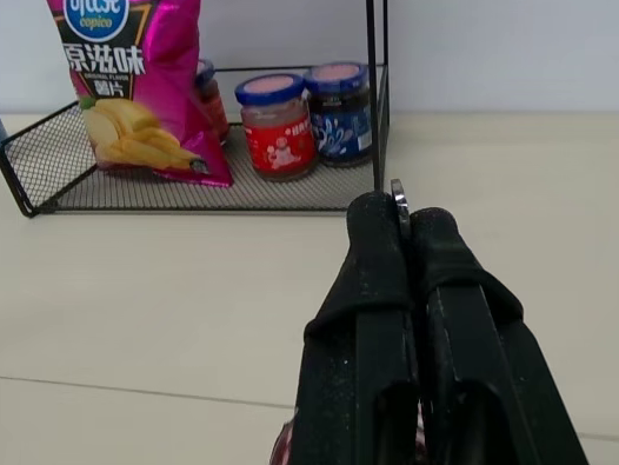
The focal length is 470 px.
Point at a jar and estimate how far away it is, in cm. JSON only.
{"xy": [273, 107], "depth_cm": 38.2}
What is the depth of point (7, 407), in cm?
22.8
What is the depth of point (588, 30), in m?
0.49
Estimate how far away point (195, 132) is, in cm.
39.2
